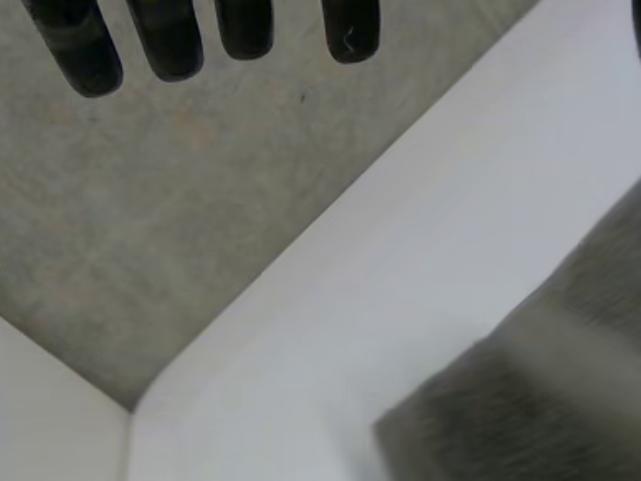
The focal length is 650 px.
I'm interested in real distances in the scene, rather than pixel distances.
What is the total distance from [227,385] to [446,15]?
43.5 centimetres

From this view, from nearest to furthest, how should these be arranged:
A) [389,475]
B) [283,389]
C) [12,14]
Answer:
1. [389,475]
2. [283,389]
3. [12,14]

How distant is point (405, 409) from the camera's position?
1.159 feet

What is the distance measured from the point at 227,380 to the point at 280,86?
294 millimetres

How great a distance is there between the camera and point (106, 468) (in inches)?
21.95

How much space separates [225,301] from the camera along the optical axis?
27.28 inches

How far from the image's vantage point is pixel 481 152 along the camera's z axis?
1.726 ft

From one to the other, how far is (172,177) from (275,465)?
0.34 metres

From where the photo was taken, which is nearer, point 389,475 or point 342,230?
point 389,475

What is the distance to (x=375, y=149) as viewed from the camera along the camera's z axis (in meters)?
0.69

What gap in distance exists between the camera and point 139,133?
63.9cm

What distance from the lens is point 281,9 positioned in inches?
25.21

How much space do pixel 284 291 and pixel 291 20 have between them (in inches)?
10.46

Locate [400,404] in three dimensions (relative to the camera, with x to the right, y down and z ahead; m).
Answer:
(0.045, 0.092, 0.361)

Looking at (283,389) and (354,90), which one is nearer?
(283,389)

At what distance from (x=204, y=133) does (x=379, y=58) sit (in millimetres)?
194

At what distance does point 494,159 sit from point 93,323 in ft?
1.41

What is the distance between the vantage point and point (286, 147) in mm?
673

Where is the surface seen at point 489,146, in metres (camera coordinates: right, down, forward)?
(0.139, -0.077, 0.524)

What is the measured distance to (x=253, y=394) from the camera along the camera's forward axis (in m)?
0.50

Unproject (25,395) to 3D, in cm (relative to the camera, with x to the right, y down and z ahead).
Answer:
(-24.8, 13.2, 56.1)

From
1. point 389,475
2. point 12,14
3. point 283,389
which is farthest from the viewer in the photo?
point 12,14
